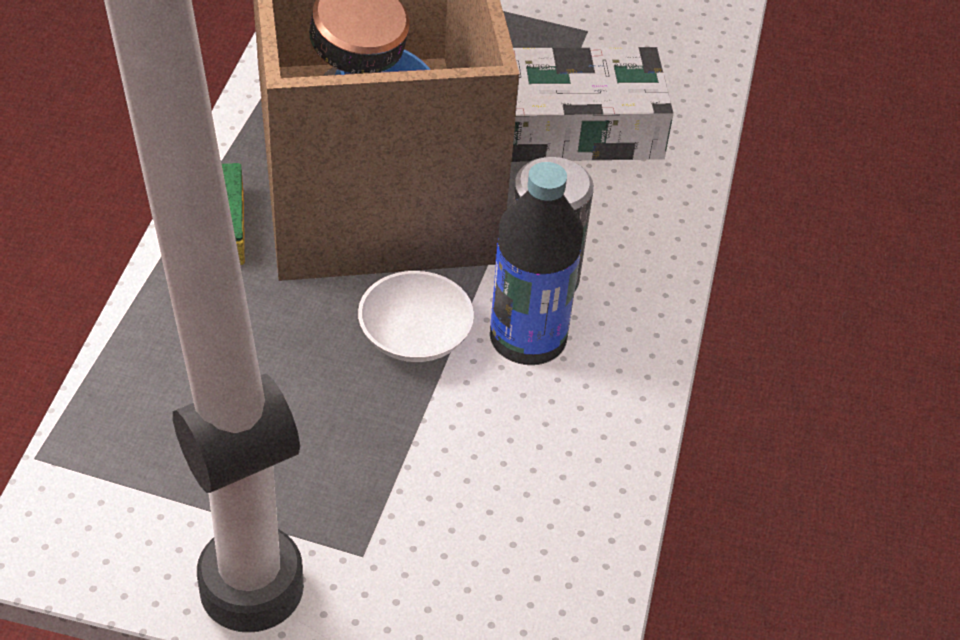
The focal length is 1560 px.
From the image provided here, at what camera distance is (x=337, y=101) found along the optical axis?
1.232 m

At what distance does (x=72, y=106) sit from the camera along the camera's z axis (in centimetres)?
260.0

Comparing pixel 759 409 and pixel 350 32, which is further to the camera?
pixel 759 409

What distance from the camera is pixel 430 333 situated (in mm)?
1340

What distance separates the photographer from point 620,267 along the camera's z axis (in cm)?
141.1

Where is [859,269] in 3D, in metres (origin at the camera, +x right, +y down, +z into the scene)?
(0.597, -0.079, 2.450)

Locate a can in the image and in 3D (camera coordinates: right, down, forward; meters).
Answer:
(359,34), at (-0.103, -0.245, 1.338)

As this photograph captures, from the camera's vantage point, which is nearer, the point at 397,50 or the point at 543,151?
the point at 397,50

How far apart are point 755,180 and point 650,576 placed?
1.479 metres

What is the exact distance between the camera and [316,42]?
4.425ft

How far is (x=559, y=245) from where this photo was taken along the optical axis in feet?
4.031

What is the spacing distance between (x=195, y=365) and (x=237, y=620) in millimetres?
251

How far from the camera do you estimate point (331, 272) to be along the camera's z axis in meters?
1.378

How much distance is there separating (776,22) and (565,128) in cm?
151.2

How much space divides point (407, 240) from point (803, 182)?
1.363m

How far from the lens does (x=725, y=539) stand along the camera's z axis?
6.886ft

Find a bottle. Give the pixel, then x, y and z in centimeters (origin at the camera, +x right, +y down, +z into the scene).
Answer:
[536,270], at (4.5, -3.9, 124.0)

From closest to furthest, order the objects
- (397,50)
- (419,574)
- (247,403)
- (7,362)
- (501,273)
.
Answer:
1. (247,403)
2. (419,574)
3. (501,273)
4. (397,50)
5. (7,362)

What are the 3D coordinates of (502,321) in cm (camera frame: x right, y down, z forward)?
(1.9, 0.1, 130.4)
